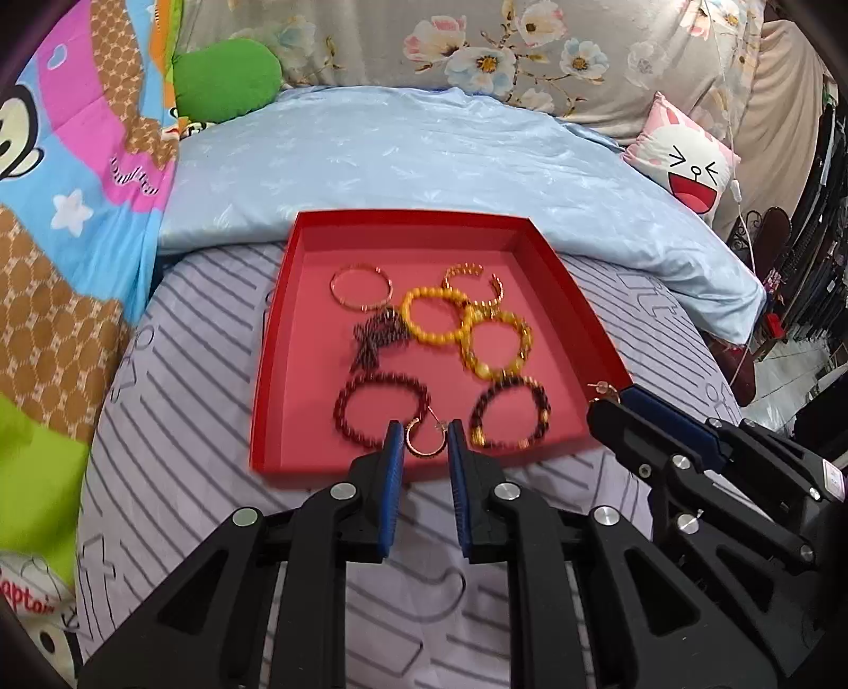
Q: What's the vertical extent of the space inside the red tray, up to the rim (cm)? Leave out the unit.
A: 4
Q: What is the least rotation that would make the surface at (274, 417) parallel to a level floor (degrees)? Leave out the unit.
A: 86
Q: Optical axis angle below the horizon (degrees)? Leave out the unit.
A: 51
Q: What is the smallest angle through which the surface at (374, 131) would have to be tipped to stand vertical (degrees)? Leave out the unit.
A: 89
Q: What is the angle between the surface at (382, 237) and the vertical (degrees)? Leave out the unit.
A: 5
